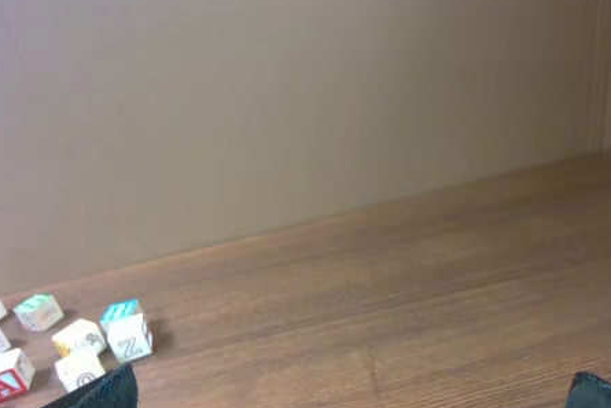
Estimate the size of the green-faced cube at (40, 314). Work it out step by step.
Real span: about 3.8 cm
Endpoints: (30, 299), (49, 327)
Apparent span = sqrt((49 - 30)^2 + (327 - 299)^2) = 34 px
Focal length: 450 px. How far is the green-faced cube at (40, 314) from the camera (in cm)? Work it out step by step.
Depth = focal length * real span / apparent span = 450 * 3.8 / 34 = 50.3 cm
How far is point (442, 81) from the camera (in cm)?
61.2
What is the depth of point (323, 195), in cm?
63.6
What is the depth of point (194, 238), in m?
0.618
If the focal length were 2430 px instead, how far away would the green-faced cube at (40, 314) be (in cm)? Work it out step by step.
Depth = focal length * real span / apparent span = 2430 * 3.8 / 34 = 271.6 cm
